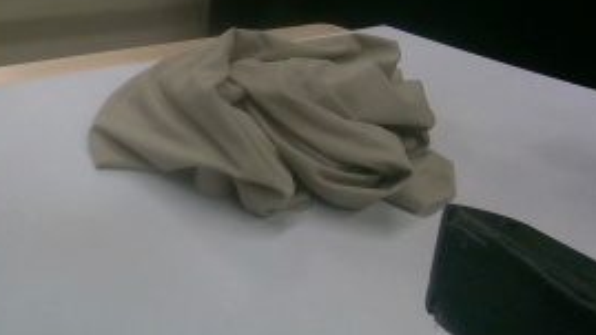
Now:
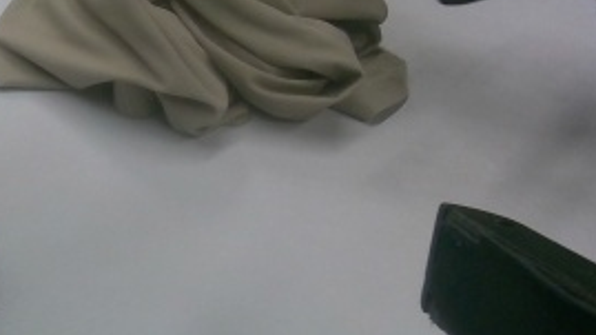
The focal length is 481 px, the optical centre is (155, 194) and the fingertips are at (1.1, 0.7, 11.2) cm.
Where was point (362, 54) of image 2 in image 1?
[412, 155]
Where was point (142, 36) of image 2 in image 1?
[225, 131]
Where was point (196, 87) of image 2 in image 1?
[267, 175]
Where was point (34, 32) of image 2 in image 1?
[129, 122]
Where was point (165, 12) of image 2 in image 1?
[242, 113]
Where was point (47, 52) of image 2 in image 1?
[141, 139]
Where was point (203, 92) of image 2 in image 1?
[274, 180]
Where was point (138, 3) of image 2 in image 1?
[222, 104]
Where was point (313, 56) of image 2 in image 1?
[368, 155]
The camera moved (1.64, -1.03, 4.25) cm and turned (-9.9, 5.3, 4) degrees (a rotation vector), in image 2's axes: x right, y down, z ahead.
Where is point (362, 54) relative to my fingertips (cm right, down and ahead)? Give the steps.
Match in image 1: (412, 155)
Lens distortion: small
Without the rotation = (412, 155) rotated by (9.9, -5.3, -4) degrees = (358, 57)
Shift in x = 358 − 362 = -4 px, too small to triangulate
Depth ≈ 28.3 cm
Right of the camera = (x − centre x) × depth ÷ focal length = (362 − 155) × 28.3 ÷ 481 = 12.2 cm
Down from the camera = (y − centre y) × depth ÷ focal length = (54 − 194) × 28.3 ÷ 481 = -8.2 cm
Offset = (right, down, depth) − fingertips = (12.2, -8.2, 28.3) − (1.1, 0.7, 11.2) = (11.1, -8.9, 17.1) cm
Between the fingers? no
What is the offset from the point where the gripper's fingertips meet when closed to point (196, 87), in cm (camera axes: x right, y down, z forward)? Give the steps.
Match in image 1: (267, 175)
Lens distortion: small
Without the rotation = (267, 175) rotated by (9.9, -5.3, -4) degrees = (218, 85)
Shift in x = 218 − 196 = 22 px
Pixels from centre = 218 − 155 = 63 px
Depth = (focal length × move right − pixels from centre × move ahead) ÷ shift = (481 × 1.64 − 63 × 4.25) ÷ 22 = (788.84 − 267.75) ÷ 22 = 521.09 ÷ 22 = 23.7 cm
Right of the camera = (x − centre x) × depth ÷ focal length = (196 − 155) × 23.7 ÷ 481 = 2.0 cm
Down from the camera = (y − centre y) × depth ÷ focal length = (87 − 194) × 23.7 ÷ 481 = -5.3 cm
Offset = (right, down, depth) − fingertips = (2.0, -5.3, 23.7) − (1.1, 0.7, 11.2) = (0.9, -6.0, 12.5) cm
Between the fingers? no
